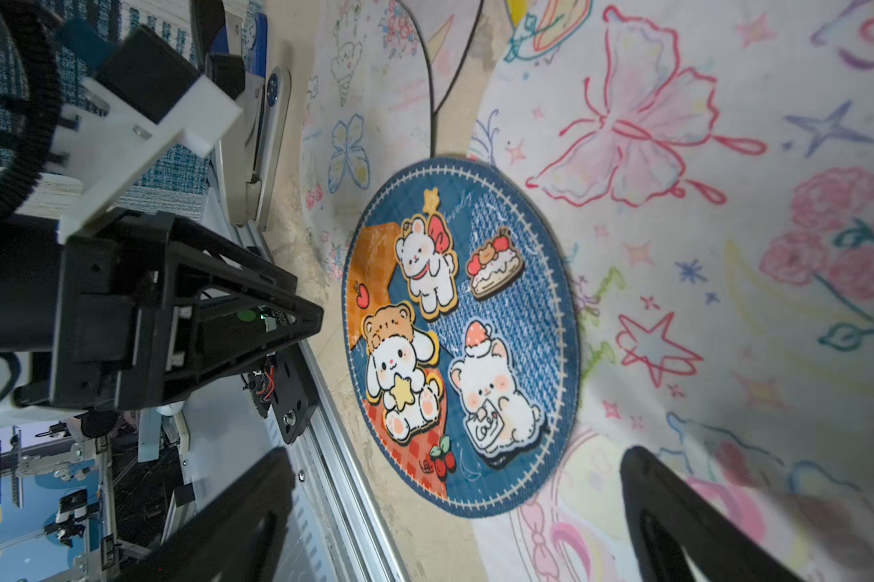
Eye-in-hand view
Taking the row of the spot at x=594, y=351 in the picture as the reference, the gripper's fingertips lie below it.
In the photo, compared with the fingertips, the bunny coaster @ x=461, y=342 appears higher.
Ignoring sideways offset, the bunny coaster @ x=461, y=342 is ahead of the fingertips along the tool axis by 8.8 cm.
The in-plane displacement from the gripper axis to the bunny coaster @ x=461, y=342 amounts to 0.1 cm right and 2.3 cm down.
